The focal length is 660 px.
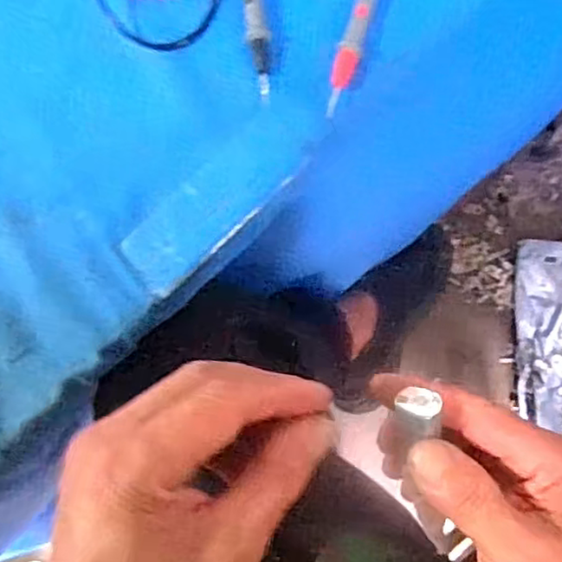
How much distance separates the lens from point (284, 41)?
402 millimetres

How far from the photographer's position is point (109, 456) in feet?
0.729

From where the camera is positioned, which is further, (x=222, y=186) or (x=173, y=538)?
(x=222, y=186)

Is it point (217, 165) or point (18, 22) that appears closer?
point (217, 165)

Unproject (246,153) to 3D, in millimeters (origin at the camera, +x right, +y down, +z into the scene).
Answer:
(-18, -70, 392)

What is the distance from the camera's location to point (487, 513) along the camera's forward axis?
25.5 centimetres

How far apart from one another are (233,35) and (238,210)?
4.16 inches

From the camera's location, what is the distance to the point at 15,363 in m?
0.385

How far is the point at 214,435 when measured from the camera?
23.5 centimetres

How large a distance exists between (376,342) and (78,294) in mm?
491

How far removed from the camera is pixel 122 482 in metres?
0.221

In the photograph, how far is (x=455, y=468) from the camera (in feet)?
0.882

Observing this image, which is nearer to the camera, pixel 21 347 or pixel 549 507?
pixel 549 507

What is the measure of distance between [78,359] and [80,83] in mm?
169

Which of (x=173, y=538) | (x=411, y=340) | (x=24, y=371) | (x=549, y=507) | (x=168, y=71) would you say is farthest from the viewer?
(x=411, y=340)

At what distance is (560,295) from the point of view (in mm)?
930

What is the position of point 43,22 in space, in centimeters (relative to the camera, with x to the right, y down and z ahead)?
(-14.0, -15.3, 44.8)

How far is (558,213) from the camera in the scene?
3.165 feet

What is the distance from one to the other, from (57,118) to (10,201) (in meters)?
0.057

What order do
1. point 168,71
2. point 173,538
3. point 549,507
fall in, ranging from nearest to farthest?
point 173,538 → point 549,507 → point 168,71

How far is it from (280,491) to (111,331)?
0.559 ft

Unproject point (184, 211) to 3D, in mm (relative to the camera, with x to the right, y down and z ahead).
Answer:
(-53, -37, 392)

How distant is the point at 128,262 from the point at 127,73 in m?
0.118
